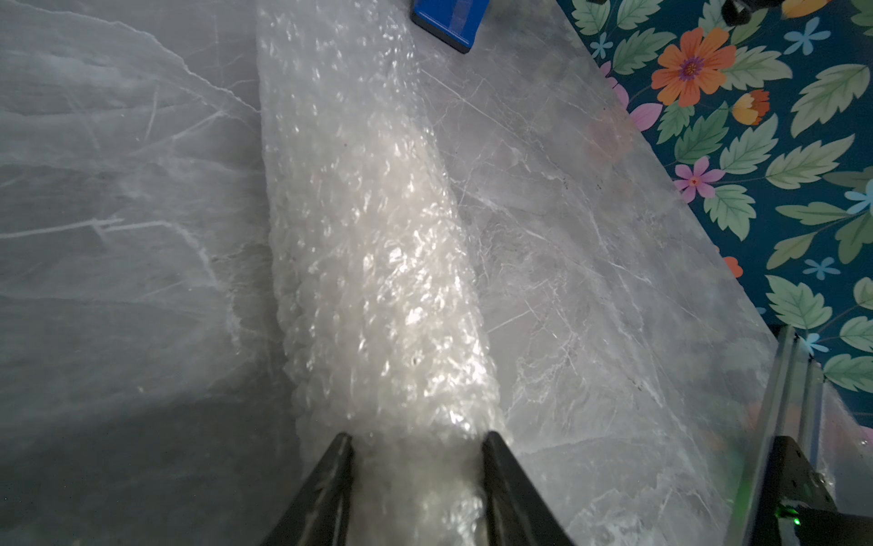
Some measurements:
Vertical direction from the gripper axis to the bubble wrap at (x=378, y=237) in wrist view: up
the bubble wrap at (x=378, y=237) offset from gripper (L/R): left 1.5 cm
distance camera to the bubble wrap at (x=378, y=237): 10.2 cm
